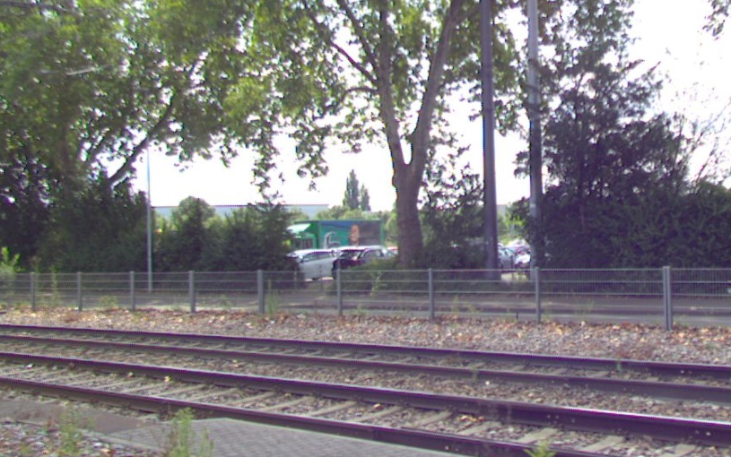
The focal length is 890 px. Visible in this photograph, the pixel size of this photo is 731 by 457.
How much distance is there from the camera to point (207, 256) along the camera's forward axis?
38.8 meters

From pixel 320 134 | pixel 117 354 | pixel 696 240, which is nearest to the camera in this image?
pixel 117 354

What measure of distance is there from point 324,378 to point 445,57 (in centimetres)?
2053

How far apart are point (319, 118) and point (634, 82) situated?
17.1 meters

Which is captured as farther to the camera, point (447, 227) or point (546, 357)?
point (447, 227)

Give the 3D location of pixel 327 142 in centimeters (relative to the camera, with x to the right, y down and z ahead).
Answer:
(-134, -318, 3473)

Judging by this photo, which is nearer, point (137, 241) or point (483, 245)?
point (483, 245)

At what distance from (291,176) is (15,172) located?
22178 millimetres

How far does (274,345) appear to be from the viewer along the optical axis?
59.6ft

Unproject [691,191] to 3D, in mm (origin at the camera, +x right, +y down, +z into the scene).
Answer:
(9023, -1012, 23802)

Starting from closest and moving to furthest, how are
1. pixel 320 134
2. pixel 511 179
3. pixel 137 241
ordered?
1. pixel 511 179
2. pixel 320 134
3. pixel 137 241

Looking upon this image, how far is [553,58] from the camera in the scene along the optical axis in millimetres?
31887

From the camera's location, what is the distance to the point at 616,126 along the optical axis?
23.8 metres

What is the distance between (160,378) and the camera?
45.7 feet

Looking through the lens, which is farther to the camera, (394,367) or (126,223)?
(126,223)

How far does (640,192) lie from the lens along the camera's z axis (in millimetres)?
24288

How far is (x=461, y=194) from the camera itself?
29357 millimetres

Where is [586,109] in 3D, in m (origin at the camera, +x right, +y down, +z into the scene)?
(6.30, -3.31, 24.89)

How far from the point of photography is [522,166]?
28.0 m

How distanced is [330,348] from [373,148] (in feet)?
70.8

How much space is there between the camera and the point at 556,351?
1418 centimetres

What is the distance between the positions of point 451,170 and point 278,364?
15476 mm

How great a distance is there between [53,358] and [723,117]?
743 inches
